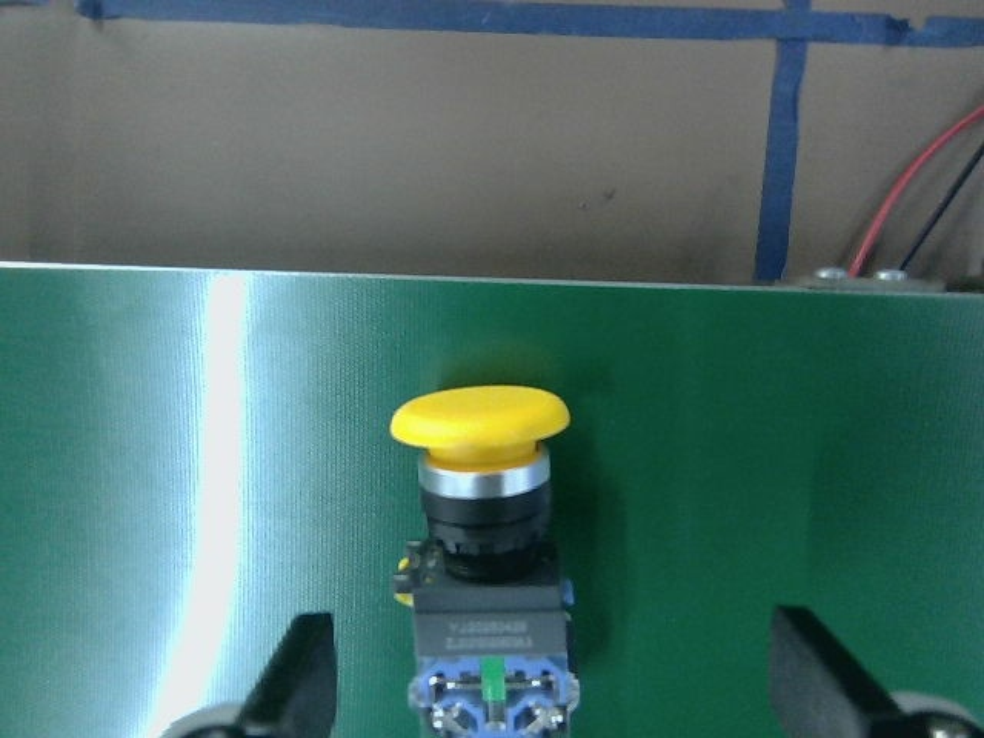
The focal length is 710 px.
shift to point the gripper at the yellow button = 1.7 centimeters to the left, 4.6 centimeters up
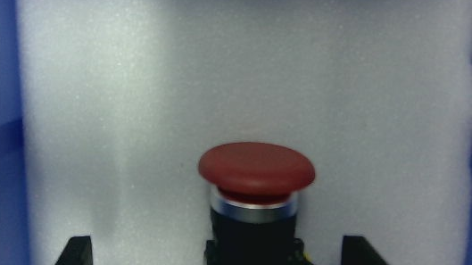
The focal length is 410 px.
shift to point the gripper at the red button = 0.8 centimeters to the right, 3.7 centimeters up
